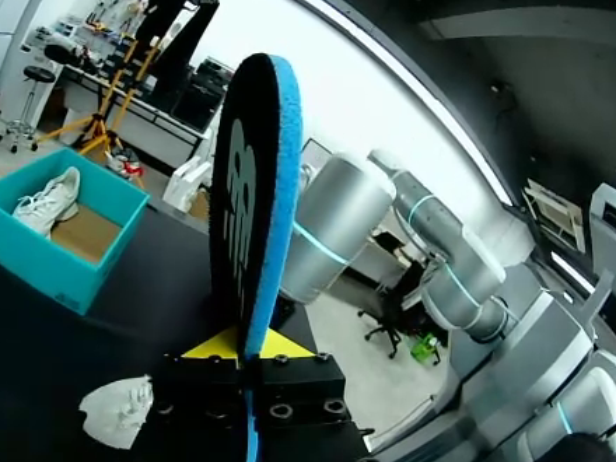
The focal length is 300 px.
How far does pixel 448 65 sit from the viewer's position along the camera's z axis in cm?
276.2

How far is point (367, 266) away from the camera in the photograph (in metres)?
4.245

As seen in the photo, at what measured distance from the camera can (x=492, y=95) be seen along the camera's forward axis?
301.6cm

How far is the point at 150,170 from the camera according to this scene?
2858 millimetres

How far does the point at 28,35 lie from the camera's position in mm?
1427

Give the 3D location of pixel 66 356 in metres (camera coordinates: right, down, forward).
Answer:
(-0.397, 0.230, 0.347)

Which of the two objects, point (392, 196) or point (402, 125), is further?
point (402, 125)

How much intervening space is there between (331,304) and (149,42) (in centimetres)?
301.8

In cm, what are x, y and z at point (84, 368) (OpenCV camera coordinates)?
(-36.6, 25.0, 36.0)

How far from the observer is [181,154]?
2.957 metres

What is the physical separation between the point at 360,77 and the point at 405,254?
234.0cm

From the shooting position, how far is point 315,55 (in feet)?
9.202

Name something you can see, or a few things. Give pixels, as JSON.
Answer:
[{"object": "insole", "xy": [262, 185]}]

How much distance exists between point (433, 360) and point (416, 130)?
3.081 m

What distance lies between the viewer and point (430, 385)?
2981 mm

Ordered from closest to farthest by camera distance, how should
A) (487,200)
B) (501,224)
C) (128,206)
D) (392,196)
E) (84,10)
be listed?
1. (392,196)
2. (128,206)
3. (84,10)
4. (487,200)
5. (501,224)

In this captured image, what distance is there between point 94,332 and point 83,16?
11.607 feet

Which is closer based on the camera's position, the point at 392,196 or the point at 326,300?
the point at 392,196
